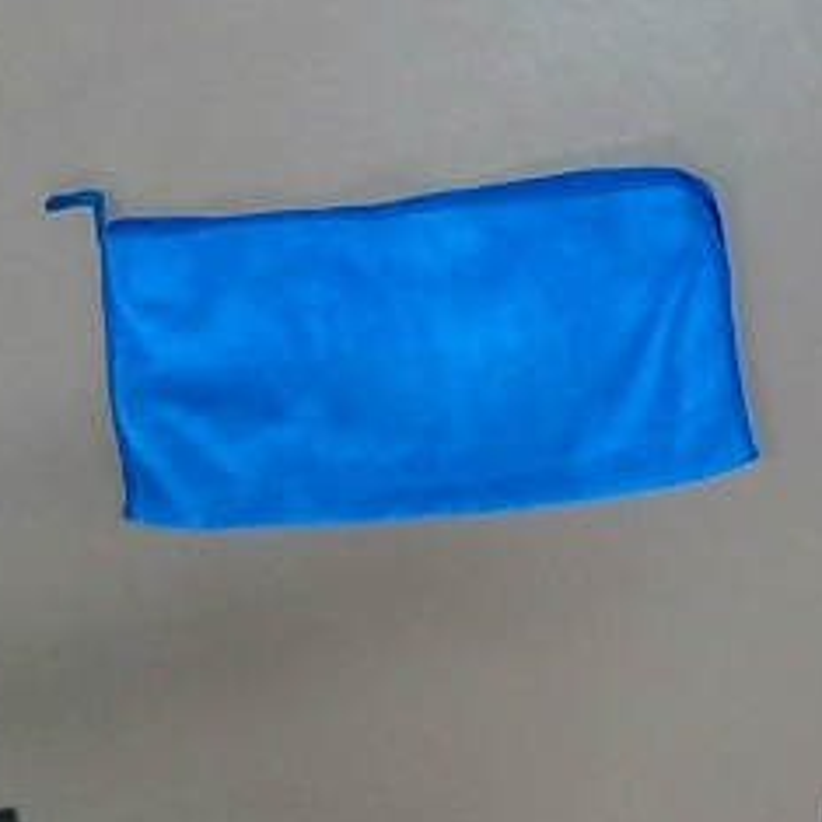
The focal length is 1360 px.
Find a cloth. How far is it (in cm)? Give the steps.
Position in the image: (480, 348)
Endpoints: (106, 360), (731, 335)
Span in the image = √((731 - 106)² + (360 - 335)²) = 625 px
Actual span ≈ 29.2 cm
Depth = focal length × actual span / span in the image = 1360 × 29.2 / 625 = 63.5 cm
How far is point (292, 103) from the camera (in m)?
0.62
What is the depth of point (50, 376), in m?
0.64
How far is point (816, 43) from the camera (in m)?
0.62
